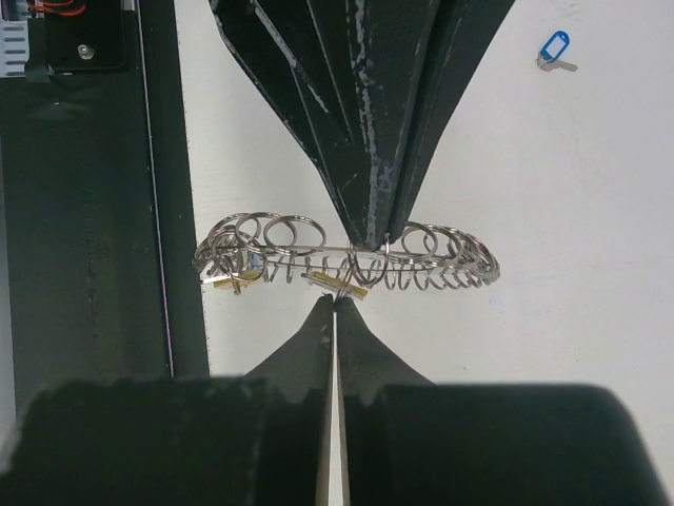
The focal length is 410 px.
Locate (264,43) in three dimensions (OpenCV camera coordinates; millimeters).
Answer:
(-20, -59, 112)

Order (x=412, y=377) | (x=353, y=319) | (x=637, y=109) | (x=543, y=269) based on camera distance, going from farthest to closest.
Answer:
(x=637, y=109) > (x=543, y=269) > (x=353, y=319) > (x=412, y=377)

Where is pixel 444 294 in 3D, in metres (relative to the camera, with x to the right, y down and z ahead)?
(0.114, 0.039, 0.441)

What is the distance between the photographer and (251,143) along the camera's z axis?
422 millimetres

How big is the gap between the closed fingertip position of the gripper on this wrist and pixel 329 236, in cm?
28.0

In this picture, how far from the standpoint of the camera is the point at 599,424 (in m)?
0.031

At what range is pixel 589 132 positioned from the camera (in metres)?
0.491

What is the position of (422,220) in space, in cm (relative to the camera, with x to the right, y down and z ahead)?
(9.1, -4.1, 44.5)

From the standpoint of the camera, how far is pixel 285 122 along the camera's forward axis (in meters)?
0.119

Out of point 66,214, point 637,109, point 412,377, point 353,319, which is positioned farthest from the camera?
point 637,109

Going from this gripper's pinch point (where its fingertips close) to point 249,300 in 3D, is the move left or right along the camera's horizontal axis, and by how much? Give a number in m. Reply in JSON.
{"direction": "left", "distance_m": 0.087}

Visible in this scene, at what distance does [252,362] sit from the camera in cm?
40.1

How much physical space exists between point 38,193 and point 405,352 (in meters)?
0.387

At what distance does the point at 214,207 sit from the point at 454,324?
0.278 metres

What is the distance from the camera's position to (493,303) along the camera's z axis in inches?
17.71

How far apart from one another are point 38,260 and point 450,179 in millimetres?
417

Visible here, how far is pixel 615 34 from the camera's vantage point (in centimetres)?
51.2

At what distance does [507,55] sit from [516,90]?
0.044m

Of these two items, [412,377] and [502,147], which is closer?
[412,377]

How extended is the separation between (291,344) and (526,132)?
475mm

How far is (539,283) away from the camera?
0.462m

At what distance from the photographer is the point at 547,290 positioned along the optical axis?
46.2 cm

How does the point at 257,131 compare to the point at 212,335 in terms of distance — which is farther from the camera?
the point at 257,131

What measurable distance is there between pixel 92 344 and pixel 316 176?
0.876 ft

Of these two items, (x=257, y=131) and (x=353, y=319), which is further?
(x=257, y=131)

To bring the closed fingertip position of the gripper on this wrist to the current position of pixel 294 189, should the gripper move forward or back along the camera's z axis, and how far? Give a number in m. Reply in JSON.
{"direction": "forward", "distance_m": 0.276}

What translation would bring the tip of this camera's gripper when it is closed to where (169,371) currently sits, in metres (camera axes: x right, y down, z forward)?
(-0.158, 0.089, 0.235)
